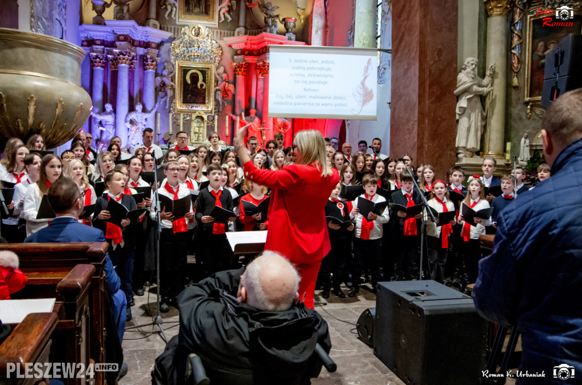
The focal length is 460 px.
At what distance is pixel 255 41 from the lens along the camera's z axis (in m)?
16.2

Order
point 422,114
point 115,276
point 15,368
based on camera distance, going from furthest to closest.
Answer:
point 422,114 > point 115,276 > point 15,368

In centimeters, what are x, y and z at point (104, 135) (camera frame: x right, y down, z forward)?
(-587, -178, 1447)

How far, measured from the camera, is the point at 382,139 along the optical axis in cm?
1109

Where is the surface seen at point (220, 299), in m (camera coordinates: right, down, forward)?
(-0.28, 0.43, 1.85)

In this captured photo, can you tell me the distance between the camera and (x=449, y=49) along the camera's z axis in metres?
7.44

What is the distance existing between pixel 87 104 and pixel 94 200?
1.70m

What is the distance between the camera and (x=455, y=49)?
7508 millimetres

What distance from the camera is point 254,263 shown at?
1.76m

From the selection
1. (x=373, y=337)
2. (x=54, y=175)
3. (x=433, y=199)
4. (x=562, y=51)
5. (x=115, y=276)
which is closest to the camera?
(x=562, y=51)

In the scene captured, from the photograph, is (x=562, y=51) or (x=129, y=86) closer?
(x=562, y=51)

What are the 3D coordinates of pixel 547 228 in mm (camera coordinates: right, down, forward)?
(763, 107, 1369)

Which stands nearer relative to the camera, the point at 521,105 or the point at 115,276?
the point at 115,276

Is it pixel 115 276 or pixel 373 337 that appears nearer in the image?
pixel 115 276

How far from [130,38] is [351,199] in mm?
12313

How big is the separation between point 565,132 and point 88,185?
14.9ft

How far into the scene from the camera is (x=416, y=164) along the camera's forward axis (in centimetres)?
740

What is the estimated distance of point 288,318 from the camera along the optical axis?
1652mm

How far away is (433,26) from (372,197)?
138 inches

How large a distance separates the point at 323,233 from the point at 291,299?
1405mm

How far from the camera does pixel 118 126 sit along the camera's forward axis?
1477cm

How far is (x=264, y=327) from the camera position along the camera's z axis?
159cm

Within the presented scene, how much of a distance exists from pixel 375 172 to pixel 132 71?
1146 centimetres
